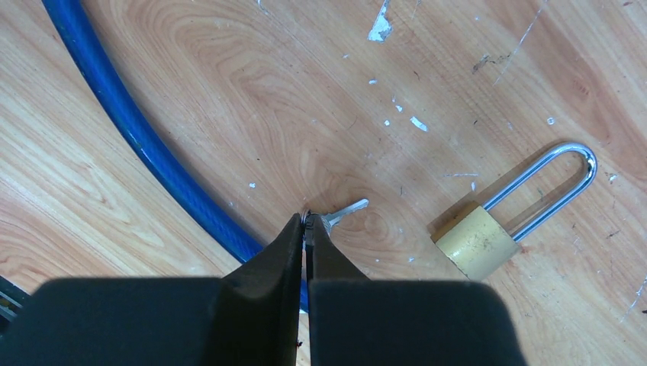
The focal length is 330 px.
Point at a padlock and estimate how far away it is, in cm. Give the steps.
Position in the image: (474, 242)
Edge pixels: (453, 262), (588, 148)
Apparent size = √((588 - 453)² + (262 - 148)²) = 177 px
Actual size ≈ 7.3 cm
Depth = focal length · actual size / apparent size = 330 · 7.3 / 177 = 13.6 cm
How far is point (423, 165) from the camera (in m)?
0.145
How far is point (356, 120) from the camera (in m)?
0.140
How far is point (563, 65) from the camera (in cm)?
12.9
